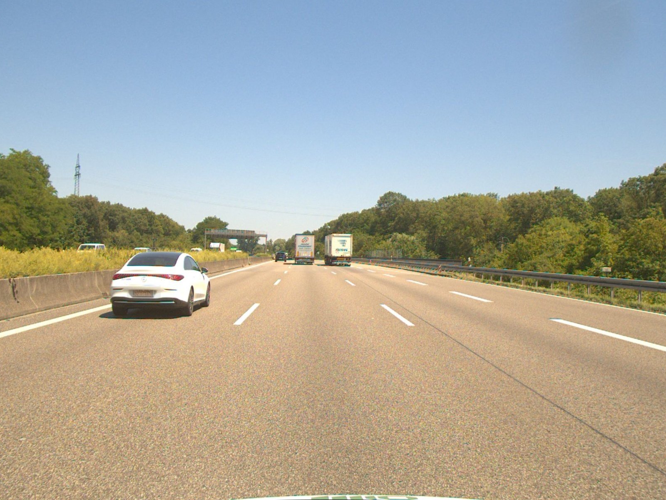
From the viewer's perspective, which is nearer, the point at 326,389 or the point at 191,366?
the point at 326,389

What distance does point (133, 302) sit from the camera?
42.5 ft

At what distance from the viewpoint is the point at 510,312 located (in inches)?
716

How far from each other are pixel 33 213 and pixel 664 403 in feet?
267

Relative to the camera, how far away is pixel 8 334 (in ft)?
40.2

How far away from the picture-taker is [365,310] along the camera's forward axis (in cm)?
1826

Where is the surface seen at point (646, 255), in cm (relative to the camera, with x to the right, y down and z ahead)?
(1319, 23, 2833)

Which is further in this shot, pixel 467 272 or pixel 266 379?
pixel 467 272

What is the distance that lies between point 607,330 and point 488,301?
26.4 ft

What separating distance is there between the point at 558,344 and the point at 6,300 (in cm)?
1194

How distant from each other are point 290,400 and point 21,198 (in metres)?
74.4

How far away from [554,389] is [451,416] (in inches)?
76.9

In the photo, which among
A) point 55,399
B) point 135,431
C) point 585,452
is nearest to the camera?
point 585,452

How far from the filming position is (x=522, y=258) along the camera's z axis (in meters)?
40.9

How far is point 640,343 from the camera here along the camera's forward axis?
12030 millimetres

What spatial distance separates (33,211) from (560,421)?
270 feet

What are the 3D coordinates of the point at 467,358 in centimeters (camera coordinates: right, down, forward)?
(199, 153, 997)

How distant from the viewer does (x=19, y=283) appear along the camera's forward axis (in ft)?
52.8

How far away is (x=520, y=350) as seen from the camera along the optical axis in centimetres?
1086

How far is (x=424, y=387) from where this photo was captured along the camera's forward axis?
7767 millimetres

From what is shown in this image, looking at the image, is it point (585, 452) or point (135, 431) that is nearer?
point (585, 452)

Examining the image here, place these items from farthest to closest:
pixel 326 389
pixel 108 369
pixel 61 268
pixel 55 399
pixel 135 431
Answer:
pixel 61 268 > pixel 108 369 > pixel 326 389 > pixel 55 399 > pixel 135 431

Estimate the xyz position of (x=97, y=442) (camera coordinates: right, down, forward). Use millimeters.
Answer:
(-1892, 1471, 5392)
